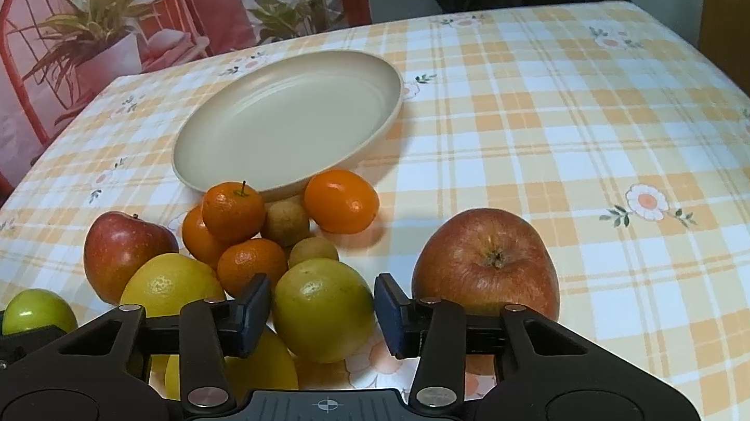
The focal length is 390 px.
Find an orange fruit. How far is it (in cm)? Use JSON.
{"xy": [339, 201], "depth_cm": 21.1}
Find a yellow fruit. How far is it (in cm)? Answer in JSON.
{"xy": [321, 304], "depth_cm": 14.9}
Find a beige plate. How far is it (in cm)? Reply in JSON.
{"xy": [307, 114], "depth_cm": 32.7}
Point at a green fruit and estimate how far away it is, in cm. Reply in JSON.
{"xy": [36, 309], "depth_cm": 14.6}
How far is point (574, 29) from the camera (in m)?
0.33
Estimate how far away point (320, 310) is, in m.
0.15
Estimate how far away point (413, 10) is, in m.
1.49
